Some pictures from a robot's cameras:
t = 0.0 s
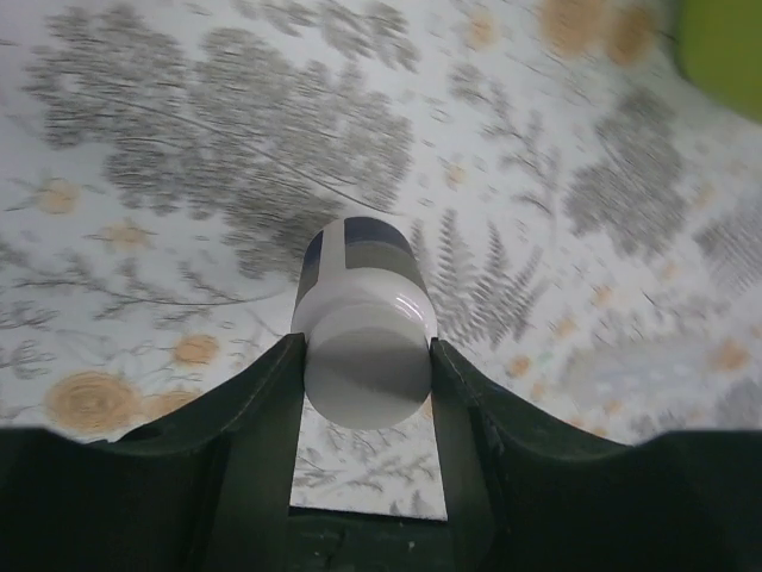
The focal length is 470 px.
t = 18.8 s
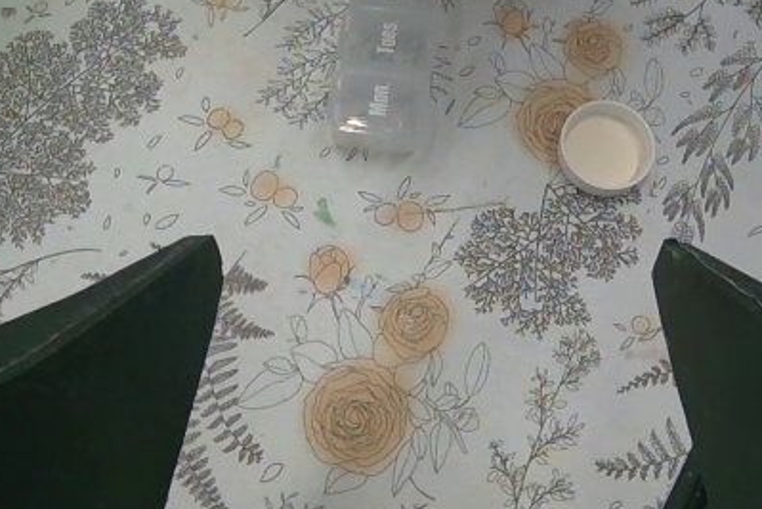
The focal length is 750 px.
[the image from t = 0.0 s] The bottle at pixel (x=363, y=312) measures 42 mm across.
